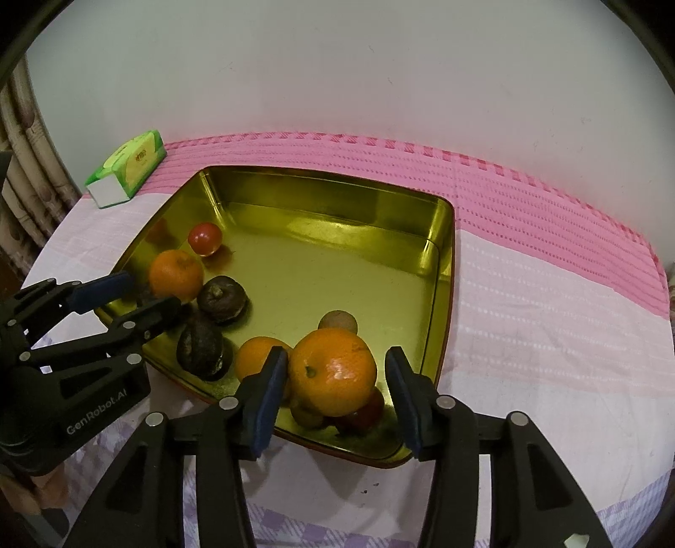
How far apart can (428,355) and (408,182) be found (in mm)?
197

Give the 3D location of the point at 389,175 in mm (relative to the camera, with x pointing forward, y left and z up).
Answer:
(275, -62, 127)

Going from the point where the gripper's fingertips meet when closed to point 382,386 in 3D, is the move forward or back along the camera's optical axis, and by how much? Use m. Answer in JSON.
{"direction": "forward", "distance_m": 0.025}

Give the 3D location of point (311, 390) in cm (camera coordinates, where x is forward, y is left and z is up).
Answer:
(9.9, 1.0, -4.2)

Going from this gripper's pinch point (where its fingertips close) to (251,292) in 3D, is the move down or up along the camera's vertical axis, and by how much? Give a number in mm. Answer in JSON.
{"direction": "up", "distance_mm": 31}

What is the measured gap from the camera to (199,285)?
0.569 ft

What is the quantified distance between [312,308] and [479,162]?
0.971ft

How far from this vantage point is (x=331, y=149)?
1.003 ft

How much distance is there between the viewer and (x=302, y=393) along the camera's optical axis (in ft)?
0.34

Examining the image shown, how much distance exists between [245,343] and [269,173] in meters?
0.15

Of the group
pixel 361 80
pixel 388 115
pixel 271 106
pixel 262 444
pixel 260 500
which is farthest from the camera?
pixel 271 106

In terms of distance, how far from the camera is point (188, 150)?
1.164 ft

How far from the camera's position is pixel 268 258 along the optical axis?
21.2cm

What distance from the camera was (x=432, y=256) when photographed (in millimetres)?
204

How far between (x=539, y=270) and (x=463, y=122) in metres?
0.21

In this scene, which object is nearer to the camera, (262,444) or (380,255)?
(262,444)

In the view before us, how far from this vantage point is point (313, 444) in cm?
9.5

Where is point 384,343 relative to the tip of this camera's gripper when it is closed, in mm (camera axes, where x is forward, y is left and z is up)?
(39, -32, -2)

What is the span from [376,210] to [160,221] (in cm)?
19.2

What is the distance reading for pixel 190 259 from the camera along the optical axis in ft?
0.56

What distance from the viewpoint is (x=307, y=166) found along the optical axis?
0.944 feet

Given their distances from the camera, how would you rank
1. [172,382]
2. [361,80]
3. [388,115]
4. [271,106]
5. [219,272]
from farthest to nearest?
1. [271,106]
2. [388,115]
3. [361,80]
4. [219,272]
5. [172,382]

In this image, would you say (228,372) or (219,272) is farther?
(219,272)

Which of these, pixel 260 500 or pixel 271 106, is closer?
pixel 260 500

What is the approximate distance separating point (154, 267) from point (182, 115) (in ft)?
1.26

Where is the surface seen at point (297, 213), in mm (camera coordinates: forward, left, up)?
(238, 36, 69)

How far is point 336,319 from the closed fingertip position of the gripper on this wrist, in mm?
30
